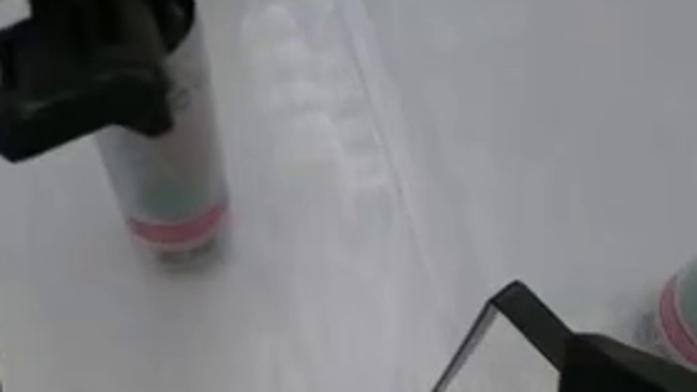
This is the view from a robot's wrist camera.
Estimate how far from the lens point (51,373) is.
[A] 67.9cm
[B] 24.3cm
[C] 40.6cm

C

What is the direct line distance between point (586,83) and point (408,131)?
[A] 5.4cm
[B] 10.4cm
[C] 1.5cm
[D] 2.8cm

B

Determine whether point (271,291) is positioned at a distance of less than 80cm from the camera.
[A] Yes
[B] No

A

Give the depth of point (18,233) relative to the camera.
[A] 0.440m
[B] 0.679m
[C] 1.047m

A

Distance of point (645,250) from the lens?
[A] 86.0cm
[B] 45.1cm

B

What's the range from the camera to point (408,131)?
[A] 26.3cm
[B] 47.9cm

B

